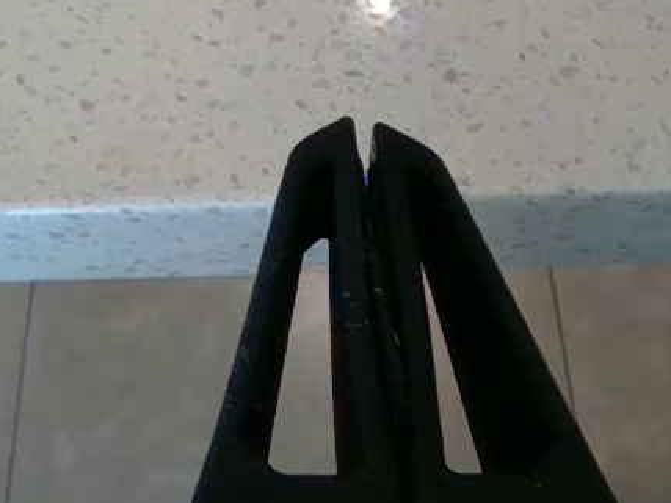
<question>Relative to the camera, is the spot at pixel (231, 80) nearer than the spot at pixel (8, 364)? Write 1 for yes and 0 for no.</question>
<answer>1</answer>
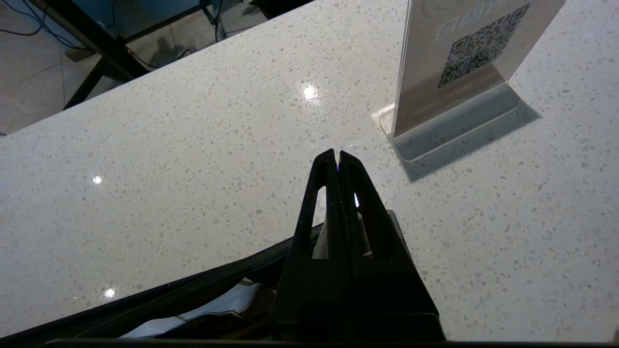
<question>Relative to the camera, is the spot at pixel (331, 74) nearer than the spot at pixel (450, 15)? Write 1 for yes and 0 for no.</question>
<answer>0</answer>
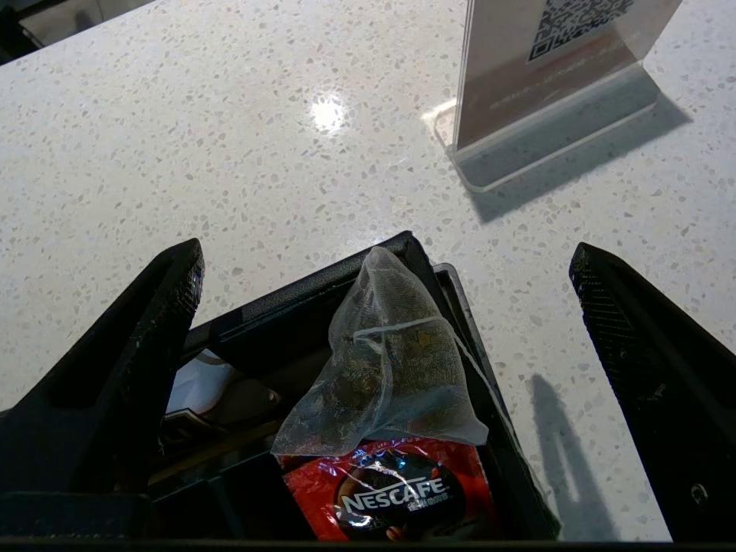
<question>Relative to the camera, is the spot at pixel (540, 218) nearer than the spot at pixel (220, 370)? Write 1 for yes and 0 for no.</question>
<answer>0</answer>
